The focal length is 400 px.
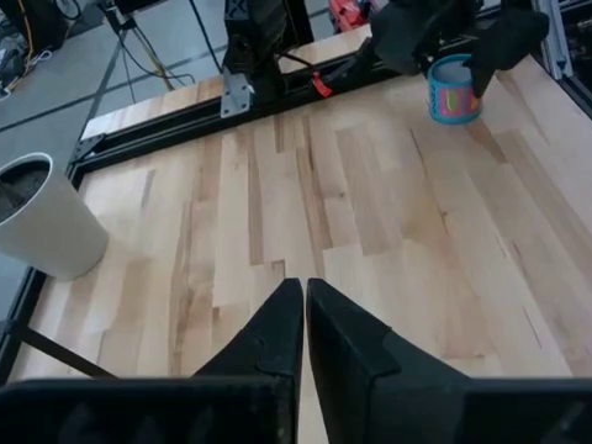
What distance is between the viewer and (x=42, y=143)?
295.8 cm

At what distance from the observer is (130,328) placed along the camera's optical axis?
461 mm

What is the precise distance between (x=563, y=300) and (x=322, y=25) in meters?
2.38

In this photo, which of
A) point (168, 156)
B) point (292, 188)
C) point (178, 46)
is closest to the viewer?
point (292, 188)

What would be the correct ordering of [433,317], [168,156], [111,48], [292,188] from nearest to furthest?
[433,317] < [292,188] < [168,156] < [111,48]

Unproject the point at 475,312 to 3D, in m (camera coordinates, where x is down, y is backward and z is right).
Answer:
(0.082, -0.370, 0.161)

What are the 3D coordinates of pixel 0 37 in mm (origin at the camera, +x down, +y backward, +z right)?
(-2097, -4274, -3354)

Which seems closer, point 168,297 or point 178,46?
point 168,297

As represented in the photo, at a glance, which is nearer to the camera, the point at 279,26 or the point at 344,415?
the point at 344,415

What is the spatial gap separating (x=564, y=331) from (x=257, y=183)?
0.38 meters

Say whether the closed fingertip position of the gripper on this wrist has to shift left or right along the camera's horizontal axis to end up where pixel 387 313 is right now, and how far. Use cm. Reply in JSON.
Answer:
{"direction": "right", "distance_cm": 8.6}

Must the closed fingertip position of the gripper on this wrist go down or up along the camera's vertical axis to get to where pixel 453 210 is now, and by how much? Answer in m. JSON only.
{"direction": "up", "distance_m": 0.033}

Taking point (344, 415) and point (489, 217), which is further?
point (489, 217)

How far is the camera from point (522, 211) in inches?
16.63

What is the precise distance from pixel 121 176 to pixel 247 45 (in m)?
0.31

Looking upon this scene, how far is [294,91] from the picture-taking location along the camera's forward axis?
64.4cm

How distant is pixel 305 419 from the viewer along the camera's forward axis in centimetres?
34.8

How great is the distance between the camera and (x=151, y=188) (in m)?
0.62

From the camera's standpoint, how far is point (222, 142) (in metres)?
0.65

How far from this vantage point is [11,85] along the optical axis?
3.96 metres

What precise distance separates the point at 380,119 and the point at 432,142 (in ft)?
0.29

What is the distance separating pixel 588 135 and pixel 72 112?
3.54 m

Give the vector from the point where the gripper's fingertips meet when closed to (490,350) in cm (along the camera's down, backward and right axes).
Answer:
(8.9, -23.6, 16.1)

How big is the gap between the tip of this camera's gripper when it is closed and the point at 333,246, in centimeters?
35.0

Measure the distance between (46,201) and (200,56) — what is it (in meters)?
2.90

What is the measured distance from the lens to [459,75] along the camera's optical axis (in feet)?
1.61

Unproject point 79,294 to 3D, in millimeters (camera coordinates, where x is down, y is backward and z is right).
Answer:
(98, -520, -295)
